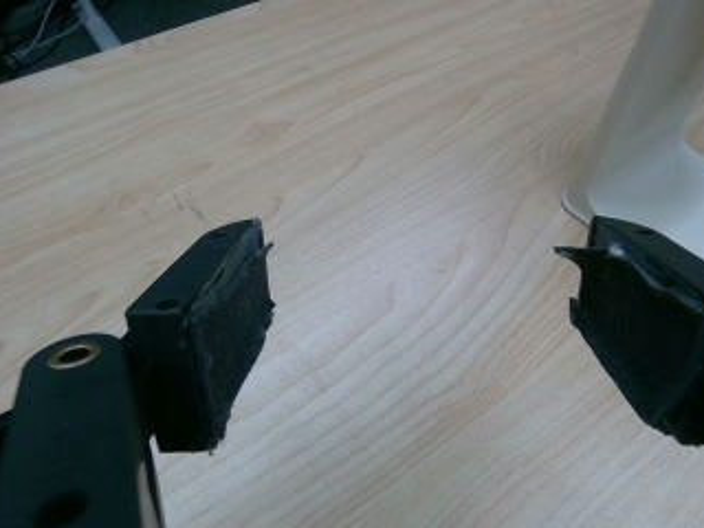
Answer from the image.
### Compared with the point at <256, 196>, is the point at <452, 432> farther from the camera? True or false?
false

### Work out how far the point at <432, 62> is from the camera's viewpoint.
39.6 centimetres

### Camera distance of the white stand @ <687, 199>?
27.8 centimetres

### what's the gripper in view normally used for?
grasping and holding objects

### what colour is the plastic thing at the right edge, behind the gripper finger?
It's white or off-white.

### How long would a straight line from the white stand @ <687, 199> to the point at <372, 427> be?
23.7 centimetres

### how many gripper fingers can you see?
two fingers

